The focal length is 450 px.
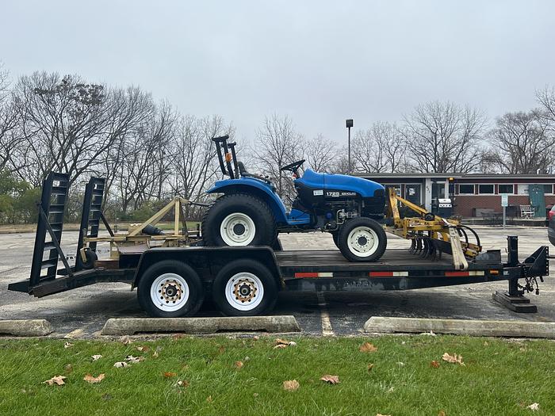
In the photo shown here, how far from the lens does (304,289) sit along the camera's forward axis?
6199mm

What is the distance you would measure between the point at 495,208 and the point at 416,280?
104 ft

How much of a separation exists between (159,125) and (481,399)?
4332 centimetres

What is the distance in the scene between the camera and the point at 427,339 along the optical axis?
4.81 m

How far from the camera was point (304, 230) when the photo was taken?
22.9 feet

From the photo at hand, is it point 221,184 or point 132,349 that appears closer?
point 132,349

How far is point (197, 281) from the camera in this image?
6.02 m

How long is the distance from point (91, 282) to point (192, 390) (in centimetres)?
360

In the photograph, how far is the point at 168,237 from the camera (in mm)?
6836

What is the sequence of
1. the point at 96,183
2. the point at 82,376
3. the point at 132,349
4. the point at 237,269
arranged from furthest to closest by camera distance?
the point at 96,183 > the point at 237,269 > the point at 132,349 > the point at 82,376

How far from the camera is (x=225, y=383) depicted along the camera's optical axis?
141 inches

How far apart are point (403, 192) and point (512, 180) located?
8711 mm

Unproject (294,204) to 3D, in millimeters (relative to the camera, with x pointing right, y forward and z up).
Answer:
(271, 7160, 63)

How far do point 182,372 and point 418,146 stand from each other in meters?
54.0

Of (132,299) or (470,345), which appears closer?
(470,345)

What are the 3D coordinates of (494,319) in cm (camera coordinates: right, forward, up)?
(305, 634, -157)

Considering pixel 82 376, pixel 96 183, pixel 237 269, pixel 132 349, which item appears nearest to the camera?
pixel 82 376

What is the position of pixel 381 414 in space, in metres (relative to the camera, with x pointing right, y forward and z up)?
(0.70, 3.02, -1.38)

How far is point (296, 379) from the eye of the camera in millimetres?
3639

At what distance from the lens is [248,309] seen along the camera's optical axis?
237 inches

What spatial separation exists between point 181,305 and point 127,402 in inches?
112

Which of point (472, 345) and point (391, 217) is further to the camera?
point (391, 217)

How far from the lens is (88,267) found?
267 inches
